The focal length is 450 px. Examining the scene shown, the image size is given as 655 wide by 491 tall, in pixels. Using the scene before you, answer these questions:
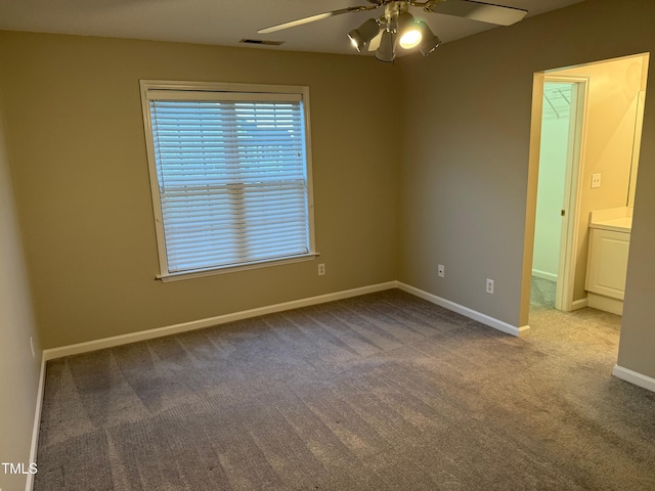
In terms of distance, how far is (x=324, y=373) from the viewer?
10.1ft

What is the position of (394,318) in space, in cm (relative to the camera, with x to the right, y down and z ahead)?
(60, 65, 405)

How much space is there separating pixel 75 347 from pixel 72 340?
0.20 ft

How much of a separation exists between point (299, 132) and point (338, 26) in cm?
114

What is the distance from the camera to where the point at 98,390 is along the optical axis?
2951 millimetres

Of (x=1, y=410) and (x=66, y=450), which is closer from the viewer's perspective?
(x=1, y=410)

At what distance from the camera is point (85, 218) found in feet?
11.1

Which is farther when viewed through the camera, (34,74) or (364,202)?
(364,202)

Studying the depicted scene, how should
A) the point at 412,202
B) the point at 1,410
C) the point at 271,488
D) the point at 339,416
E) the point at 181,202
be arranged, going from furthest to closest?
the point at 412,202 → the point at 181,202 → the point at 339,416 → the point at 271,488 → the point at 1,410

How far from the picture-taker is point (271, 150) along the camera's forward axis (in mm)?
3988

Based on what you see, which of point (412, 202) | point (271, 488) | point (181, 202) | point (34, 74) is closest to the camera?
point (271, 488)

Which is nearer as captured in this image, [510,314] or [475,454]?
[475,454]

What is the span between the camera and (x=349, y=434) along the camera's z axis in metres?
2.43

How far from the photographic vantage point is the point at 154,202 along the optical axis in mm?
3580

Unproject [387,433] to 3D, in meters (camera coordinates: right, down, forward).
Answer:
(0.32, 1.00, 2.43)

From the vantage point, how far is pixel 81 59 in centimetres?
321

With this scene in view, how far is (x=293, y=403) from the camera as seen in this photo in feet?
9.00

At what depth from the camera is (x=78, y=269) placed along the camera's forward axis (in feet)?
11.2

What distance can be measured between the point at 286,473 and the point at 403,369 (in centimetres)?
122

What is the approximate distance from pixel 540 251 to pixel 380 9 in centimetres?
334

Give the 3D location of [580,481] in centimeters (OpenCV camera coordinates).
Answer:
(114, 106, 204)

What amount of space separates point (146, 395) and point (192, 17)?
2.39 m

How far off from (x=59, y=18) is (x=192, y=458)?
2672 millimetres
